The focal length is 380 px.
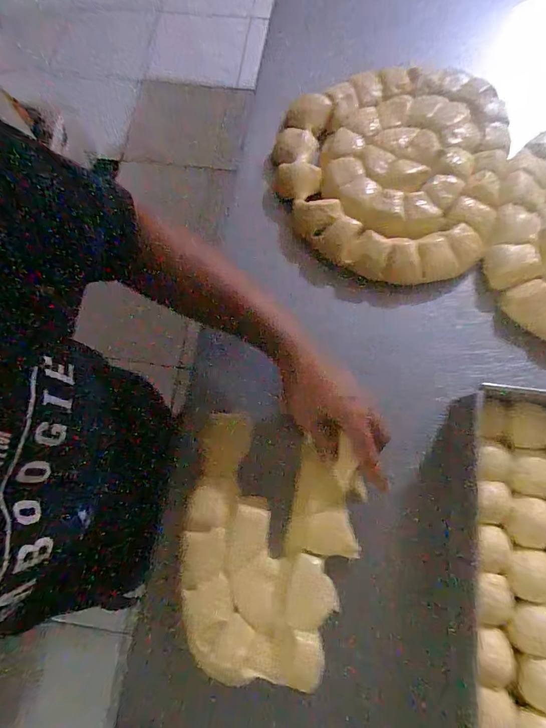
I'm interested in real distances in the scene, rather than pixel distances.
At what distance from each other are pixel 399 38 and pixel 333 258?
664 mm

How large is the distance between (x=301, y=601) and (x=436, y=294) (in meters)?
0.340

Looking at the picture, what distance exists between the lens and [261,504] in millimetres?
366

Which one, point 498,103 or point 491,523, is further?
point 498,103

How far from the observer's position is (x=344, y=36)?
679mm

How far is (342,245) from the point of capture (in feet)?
1.409

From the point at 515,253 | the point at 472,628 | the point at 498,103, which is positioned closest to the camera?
the point at 472,628

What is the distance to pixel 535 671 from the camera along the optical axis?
32.1cm

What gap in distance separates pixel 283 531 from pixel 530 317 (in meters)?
0.338

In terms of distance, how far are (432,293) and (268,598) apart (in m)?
0.351

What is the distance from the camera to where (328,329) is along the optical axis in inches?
17.29

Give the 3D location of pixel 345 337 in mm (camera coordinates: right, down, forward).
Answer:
(82, -30, 433)

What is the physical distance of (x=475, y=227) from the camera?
422mm

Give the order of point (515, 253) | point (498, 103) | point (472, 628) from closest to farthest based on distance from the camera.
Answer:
point (472, 628) < point (515, 253) < point (498, 103)

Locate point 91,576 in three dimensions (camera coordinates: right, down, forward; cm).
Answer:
(-16.0, 18.7, 33.9)

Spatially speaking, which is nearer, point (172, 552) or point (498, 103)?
point (172, 552)

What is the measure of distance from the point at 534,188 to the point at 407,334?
0.220 m

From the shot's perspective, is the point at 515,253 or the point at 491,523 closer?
the point at 491,523

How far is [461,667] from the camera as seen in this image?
1.085 ft

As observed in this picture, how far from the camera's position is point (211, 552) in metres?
0.353

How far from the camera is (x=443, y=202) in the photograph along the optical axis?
1.406 ft

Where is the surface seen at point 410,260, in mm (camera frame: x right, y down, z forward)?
(150, -113, 421)

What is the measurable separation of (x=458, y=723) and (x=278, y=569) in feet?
0.618
